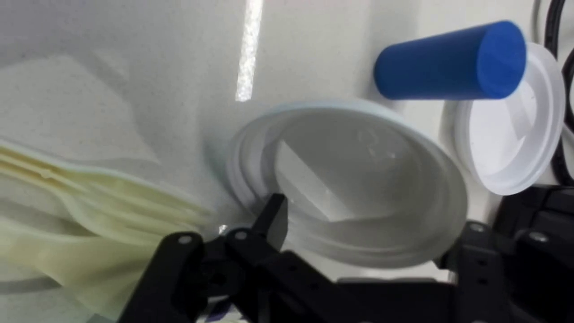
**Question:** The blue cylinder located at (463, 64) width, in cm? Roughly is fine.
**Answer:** About 3 centimetres, judging by the image.

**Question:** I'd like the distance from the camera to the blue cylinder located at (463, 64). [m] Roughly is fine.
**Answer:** The depth is 0.13 metres.

